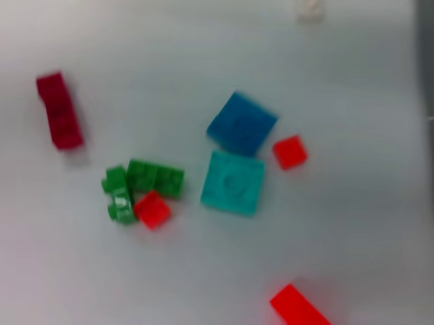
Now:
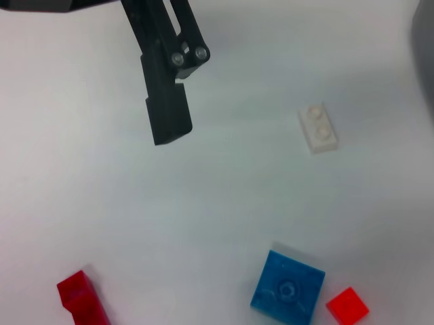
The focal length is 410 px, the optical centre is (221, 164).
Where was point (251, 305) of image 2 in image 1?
[208, 131]
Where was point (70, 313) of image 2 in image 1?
[44, 106]
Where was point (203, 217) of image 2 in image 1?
[181, 54]
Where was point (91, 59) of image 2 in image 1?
out of view
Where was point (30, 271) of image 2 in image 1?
[12, 66]
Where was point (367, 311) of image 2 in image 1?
[306, 157]
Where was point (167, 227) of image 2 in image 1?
[146, 56]
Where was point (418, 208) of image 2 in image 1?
[376, 86]
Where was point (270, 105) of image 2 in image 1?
out of view
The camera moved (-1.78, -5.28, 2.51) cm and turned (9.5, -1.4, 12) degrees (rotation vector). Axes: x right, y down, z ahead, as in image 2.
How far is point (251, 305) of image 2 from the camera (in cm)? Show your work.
Same point in image 1: (208, 131)
Lens distortion: small
Corrected for the turn = (208, 131) rotated by (-9.5, 1.4, -12) degrees = (218, 201)
Disparity in y = 201 − 305 = -104 px
Pixels from centre = 201 − 164 = 37 px
Depth = (focal length × move down − pixels from centre × move ahead) ÷ disparity = (410 × (-5.28) − 37 × 2.51) ÷ (-104) = (-2164.8 − 92.87) ÷ (-104) = -2257.67 ÷ (-104) = 21.7 cm
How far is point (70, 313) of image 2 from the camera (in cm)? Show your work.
Same point in image 1: (44, 106)
Lens distortion: small
Corrected for the turn = (44, 106) rotated by (-9.5, 1.4, -12) degrees = (55, 211)
Disparity in y = 211 − 313 = -102 px
Pixels from centre = 211 − 164 = 47 px
Depth = (focal length × move down − pixels from centre × move ahead) ÷ disparity = (410 × (-5.28) − 47 × 2.51) ÷ (-102) = (-2164.8 − 117.97) ÷ (-102) = -2282.77 ÷ (-102) = 22.4 cm
